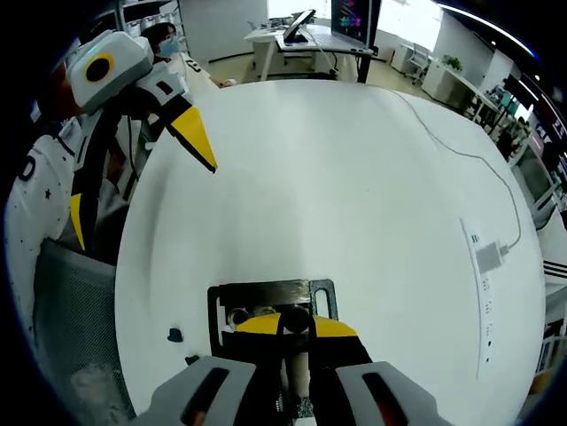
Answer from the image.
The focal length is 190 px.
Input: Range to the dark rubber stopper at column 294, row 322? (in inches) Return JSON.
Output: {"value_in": 4.6}
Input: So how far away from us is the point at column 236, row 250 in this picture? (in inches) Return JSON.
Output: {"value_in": 8.3}
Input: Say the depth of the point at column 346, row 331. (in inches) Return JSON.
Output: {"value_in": 3.2}
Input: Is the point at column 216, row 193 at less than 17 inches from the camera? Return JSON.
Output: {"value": true}
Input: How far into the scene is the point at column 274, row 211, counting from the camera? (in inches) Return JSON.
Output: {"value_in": 9.1}
